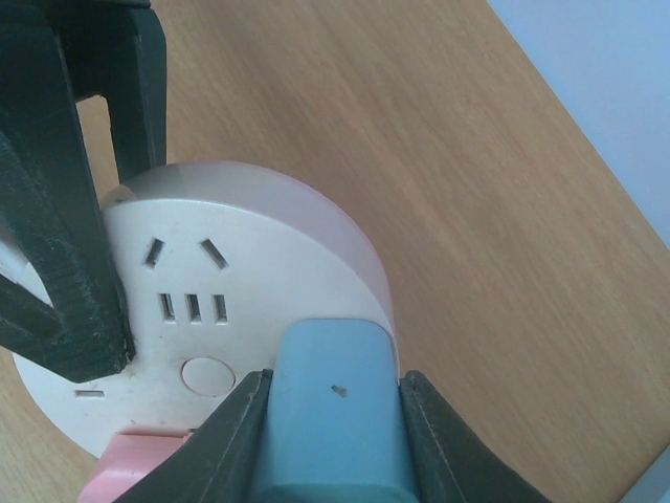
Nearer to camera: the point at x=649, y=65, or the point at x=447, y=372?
the point at x=447, y=372

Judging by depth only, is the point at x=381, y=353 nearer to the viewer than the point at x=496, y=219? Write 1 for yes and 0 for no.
1

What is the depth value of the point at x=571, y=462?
31 cm

